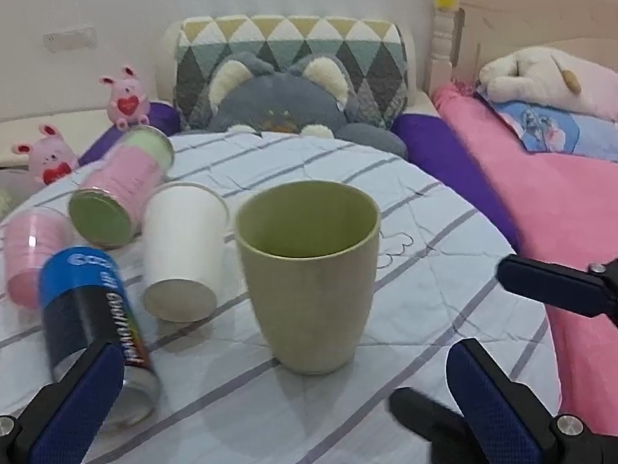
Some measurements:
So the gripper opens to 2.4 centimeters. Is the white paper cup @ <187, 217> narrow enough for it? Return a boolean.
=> False
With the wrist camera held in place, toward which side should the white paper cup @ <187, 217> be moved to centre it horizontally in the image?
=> Right
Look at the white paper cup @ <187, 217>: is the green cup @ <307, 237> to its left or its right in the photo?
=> Right
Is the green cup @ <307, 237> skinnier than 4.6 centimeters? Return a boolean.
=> False
